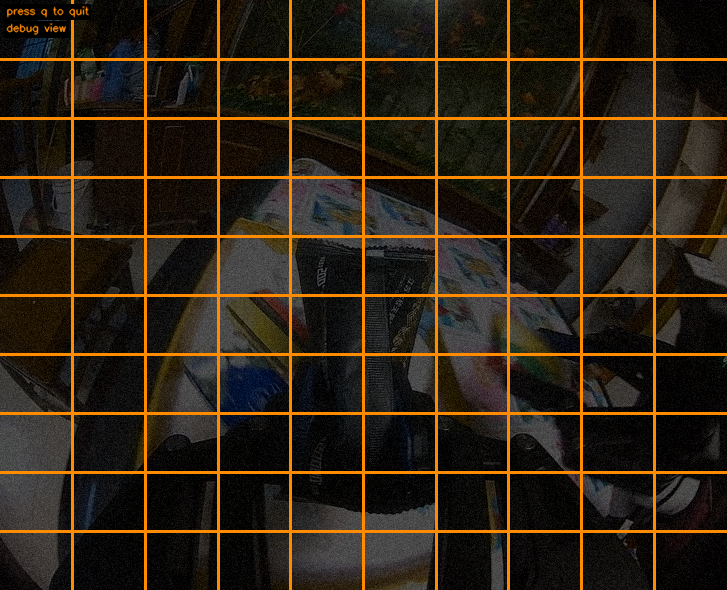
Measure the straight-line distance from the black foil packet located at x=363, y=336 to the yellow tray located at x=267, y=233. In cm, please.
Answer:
22 centimetres.
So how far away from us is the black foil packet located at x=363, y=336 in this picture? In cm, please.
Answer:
10 centimetres.
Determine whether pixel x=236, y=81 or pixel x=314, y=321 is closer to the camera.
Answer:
Pixel x=314, y=321.
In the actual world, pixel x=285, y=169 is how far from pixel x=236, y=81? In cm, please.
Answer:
95 centimetres.
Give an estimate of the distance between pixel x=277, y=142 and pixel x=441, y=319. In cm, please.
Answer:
114 centimetres.
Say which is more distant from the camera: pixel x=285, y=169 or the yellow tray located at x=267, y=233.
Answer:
Pixel x=285, y=169.
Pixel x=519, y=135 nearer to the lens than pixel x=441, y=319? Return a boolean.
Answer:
False
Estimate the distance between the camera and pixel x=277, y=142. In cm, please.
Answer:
111 centimetres.
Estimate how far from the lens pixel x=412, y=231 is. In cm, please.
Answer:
55 centimetres.
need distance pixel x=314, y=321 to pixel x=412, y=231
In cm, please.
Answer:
48 centimetres.
